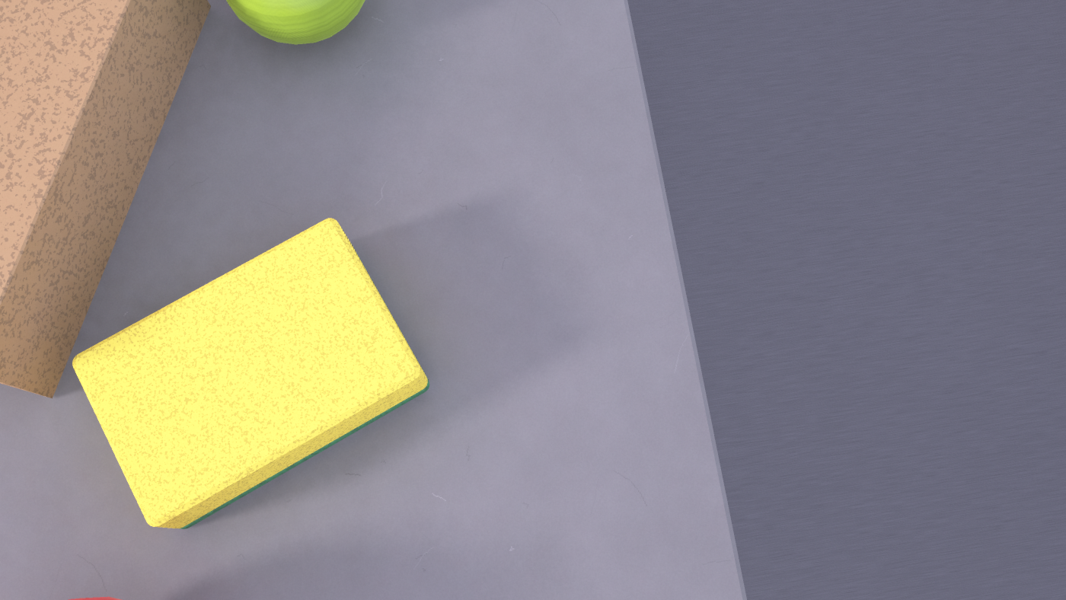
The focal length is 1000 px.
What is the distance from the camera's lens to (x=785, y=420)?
41.88 inches

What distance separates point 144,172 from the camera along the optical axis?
43.1cm

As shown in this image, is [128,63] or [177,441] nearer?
[177,441]

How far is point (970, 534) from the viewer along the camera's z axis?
3.385ft

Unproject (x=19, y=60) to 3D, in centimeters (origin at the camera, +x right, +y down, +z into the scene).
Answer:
(-19.4, -9.1, 37.8)

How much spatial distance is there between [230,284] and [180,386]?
42 mm

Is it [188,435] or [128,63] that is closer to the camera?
[188,435]

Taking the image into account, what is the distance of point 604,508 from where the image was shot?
393mm

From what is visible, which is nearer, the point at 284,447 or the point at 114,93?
the point at 284,447

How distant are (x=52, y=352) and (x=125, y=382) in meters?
0.046

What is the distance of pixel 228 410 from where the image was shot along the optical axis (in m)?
0.371

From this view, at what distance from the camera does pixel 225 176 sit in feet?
1.411

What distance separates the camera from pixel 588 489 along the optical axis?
0.395m

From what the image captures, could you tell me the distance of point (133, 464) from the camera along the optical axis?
367 mm

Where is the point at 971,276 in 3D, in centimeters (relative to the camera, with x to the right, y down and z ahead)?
(48.3, -2.6, 110.0)

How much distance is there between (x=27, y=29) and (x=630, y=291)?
25.6cm

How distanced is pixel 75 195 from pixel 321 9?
121mm

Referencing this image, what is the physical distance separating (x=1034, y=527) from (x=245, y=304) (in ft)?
3.065

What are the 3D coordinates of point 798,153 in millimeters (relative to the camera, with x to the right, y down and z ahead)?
(303, -167, 1139)

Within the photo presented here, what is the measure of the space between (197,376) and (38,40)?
0.465 ft

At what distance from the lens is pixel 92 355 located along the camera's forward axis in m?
0.377
